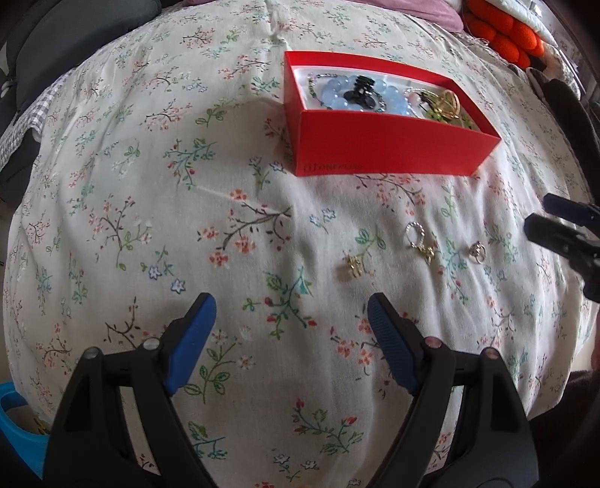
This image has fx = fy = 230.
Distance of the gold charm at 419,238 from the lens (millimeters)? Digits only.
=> 145
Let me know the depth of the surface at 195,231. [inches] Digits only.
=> 5.5
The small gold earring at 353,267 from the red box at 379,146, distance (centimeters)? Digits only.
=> 8.1
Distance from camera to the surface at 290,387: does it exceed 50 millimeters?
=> Yes.
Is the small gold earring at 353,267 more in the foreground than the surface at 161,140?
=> Yes.
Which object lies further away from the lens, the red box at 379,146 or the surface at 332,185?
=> surface at 332,185
